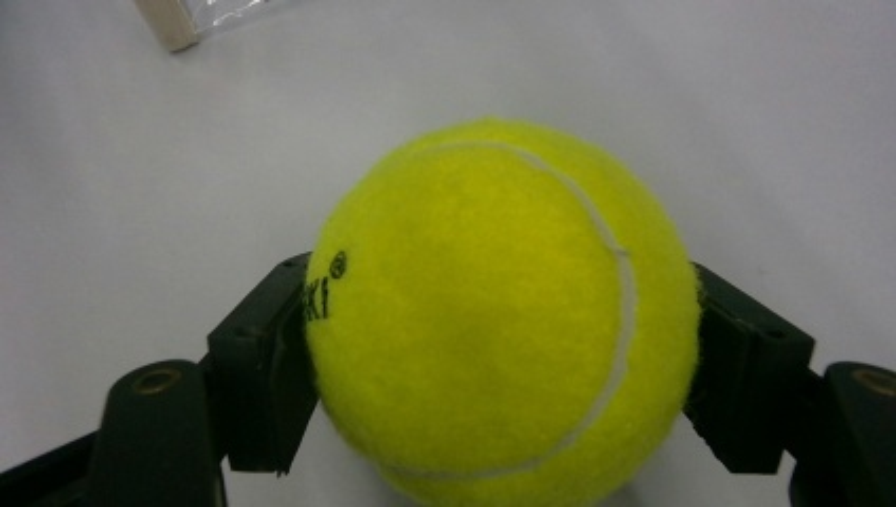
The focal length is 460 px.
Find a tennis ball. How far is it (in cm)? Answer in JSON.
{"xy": [501, 311], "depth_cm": 5.6}
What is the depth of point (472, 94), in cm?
13.5
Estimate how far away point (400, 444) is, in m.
0.061
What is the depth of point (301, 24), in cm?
14.5
